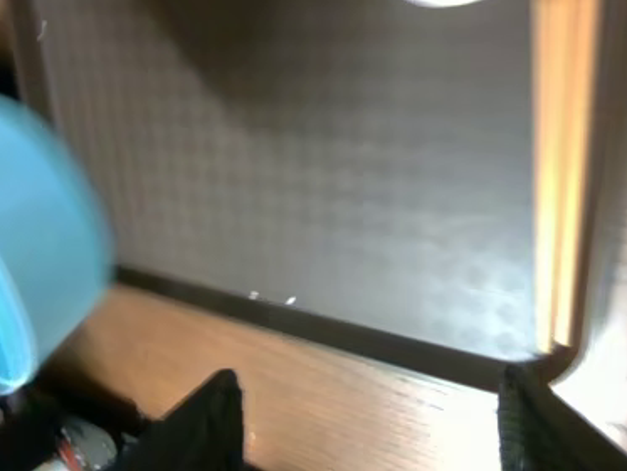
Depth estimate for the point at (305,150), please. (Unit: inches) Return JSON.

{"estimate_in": 12.4}

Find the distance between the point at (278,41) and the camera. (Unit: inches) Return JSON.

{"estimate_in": 11.9}

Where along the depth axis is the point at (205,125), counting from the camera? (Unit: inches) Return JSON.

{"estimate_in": 13.8}

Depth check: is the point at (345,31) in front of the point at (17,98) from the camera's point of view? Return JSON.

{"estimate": true}

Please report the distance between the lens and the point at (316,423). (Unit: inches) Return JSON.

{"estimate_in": 15.1}

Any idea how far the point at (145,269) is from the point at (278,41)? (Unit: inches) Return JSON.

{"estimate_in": 8.3}

